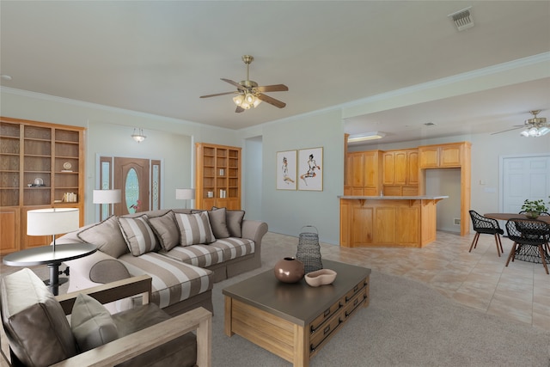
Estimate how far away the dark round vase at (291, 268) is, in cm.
223.8
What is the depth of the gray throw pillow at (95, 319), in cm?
121.3
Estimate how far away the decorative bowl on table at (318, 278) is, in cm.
223.0
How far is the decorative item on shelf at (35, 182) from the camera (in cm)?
478.9
